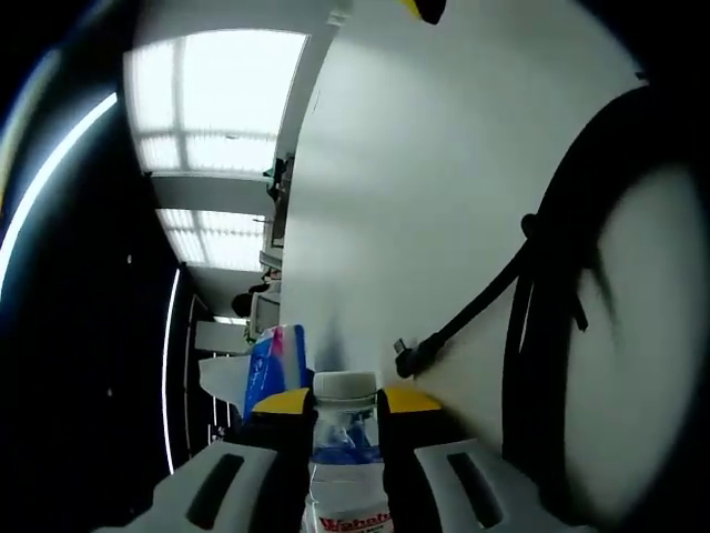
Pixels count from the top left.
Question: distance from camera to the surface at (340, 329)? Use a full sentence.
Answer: The image puts the surface at (340, 329) at a depth of 0.22 m.

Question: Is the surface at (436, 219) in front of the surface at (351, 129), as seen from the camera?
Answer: Yes.

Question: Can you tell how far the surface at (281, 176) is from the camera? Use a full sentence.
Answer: From where the picture was taken, the surface at (281, 176) is about 1.99 m away.

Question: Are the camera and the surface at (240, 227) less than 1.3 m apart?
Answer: No.

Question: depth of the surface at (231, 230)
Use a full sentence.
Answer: Measured from the camera, the surface at (231, 230) is 3.30 m away.

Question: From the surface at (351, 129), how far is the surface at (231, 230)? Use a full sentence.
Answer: Going straight from the surface at (351, 129) to the surface at (231, 230) covers 3.65 m.

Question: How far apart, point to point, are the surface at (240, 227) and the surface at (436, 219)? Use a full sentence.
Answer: The surface at (240, 227) and the surface at (436, 219) sit about 3.70 m from each other.

